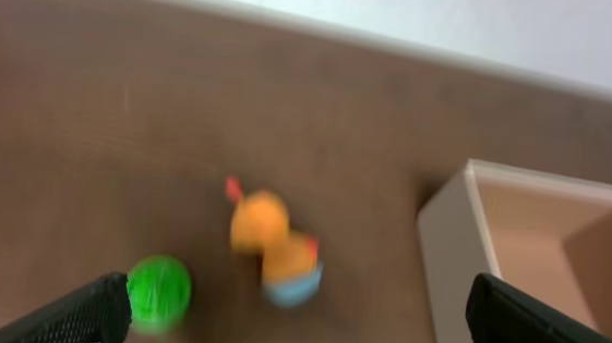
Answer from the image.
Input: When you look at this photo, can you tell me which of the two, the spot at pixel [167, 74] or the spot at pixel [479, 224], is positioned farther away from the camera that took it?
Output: spot at pixel [167, 74]
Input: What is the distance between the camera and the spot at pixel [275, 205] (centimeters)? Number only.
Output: 31.9
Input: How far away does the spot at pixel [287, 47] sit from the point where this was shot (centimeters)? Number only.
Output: 54.2
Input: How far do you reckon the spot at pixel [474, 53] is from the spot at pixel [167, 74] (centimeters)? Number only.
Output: 51.1
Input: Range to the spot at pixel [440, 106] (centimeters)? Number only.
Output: 54.0
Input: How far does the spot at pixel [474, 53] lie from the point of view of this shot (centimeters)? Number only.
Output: 62.5
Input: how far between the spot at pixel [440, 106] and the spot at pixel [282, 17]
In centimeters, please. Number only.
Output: 29.3
